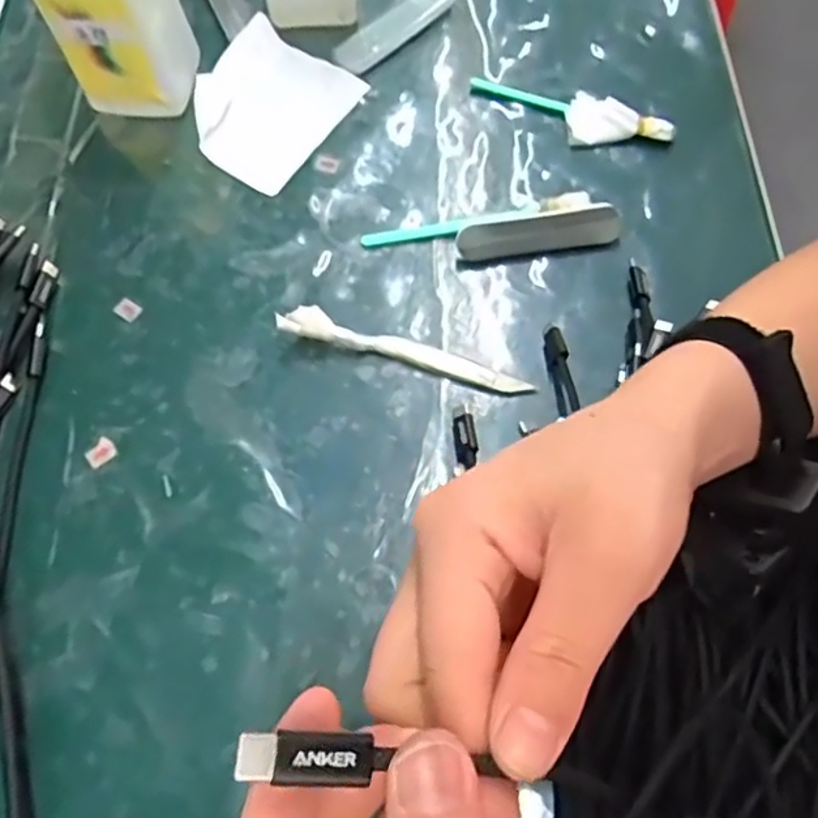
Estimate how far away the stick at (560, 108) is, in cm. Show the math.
Endpoints: (474, 94), (675, 126)
Real size ≈ 11.4 cm
Apparent size = √((675 − 474)² + (126 − 94)²) = 204 px
Focal length ≈ 730 px
Distance from the camera = focal length × real size / apparent size = 730 × 11.4 / 204 = 40.8 cm
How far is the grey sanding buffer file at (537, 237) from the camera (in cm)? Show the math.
Endpoints: (455, 243), (620, 222)
Real size ≈ 8.6 cm
Apparent size = √((620 − 455)² + (243 − 222)²) = 166 px
Distance from the camera = focal length × real size / apparent size = 730 × 8.6 / 166 = 37.8 cm
